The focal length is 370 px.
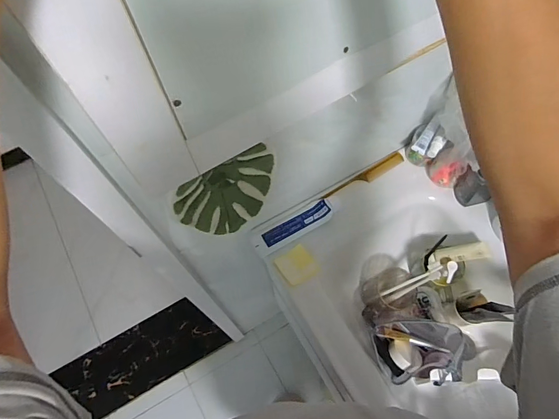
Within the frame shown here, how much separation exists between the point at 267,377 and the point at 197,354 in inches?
11.81

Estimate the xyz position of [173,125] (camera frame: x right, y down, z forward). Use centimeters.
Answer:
(-9.5, -7.6, 34.1)

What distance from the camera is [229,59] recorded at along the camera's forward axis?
33.7 cm

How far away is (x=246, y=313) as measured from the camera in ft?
4.743

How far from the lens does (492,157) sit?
0.750 feet

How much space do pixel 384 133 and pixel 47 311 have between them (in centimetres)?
143.8

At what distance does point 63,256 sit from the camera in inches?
62.45

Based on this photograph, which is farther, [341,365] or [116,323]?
[116,323]

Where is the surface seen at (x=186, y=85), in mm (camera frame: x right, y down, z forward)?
(-78, -105, 324)

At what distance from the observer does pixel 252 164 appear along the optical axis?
1.736 ft

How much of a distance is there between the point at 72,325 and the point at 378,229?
1315 millimetres

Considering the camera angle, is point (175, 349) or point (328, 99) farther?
point (175, 349)

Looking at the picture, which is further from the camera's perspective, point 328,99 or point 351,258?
point 351,258

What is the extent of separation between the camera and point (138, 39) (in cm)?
26.6

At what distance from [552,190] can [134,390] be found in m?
1.567

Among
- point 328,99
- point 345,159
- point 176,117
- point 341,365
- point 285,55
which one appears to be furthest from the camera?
point 345,159

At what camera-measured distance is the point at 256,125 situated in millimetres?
430

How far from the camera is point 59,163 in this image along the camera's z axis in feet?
1.200

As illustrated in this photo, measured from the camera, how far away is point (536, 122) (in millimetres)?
201

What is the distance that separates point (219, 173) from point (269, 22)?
223 mm

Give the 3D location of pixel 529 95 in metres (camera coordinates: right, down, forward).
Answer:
(0.134, -0.060, 0.196)

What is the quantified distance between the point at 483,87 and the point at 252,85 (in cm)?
22.7

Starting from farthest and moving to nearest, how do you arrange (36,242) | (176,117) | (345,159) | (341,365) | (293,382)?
(36,242), (293,382), (345,159), (341,365), (176,117)
